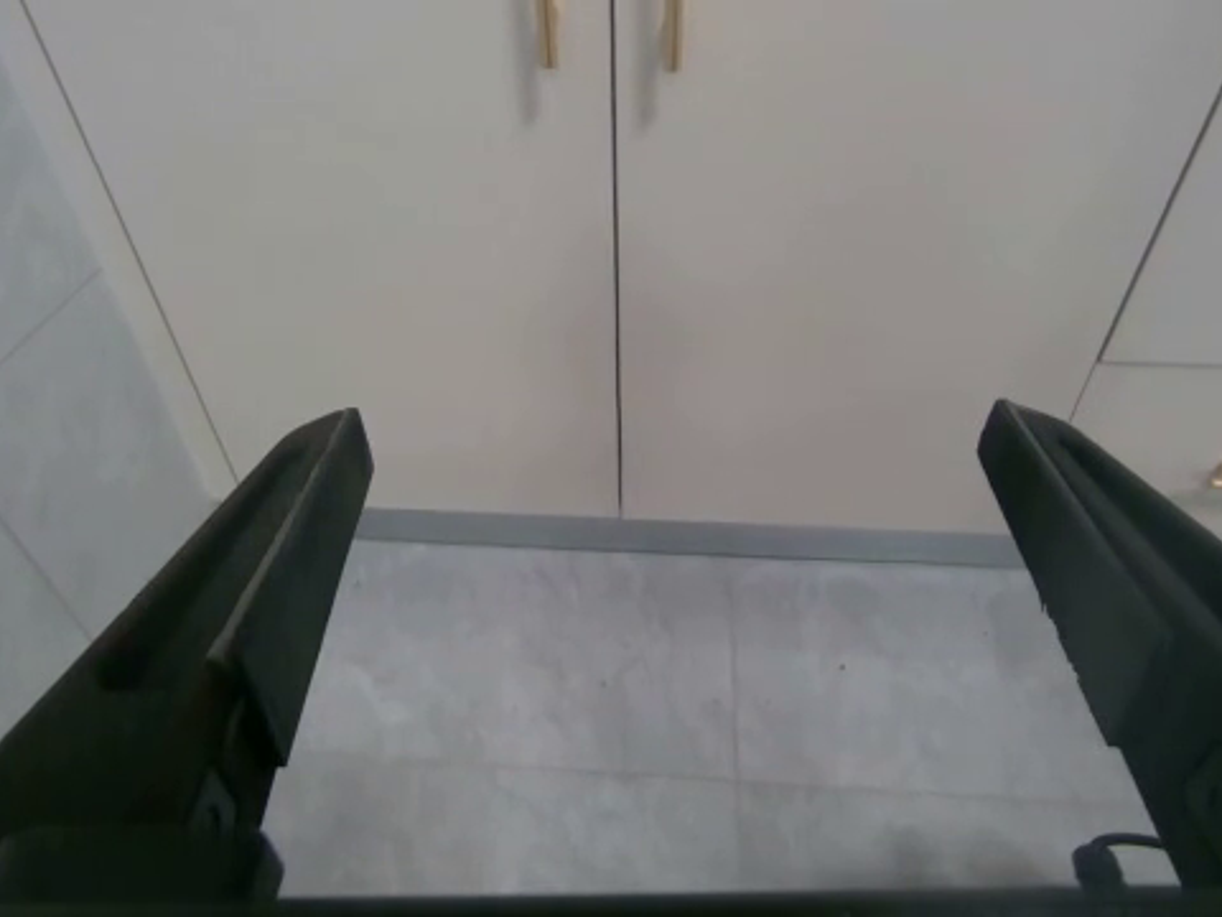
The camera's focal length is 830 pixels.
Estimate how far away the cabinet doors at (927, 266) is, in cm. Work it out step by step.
Real size ≈ 40.1 cm
Endpoints: (622, 266), (1134, 266)
Size in the image = 1134 - 622 = 512 px
Distance from the camera = focal length × real size / size in the image = 830 × 40.1 / 512 = 65.0 cm
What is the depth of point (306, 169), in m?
0.63
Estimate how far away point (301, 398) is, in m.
0.79
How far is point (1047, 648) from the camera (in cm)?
88.3
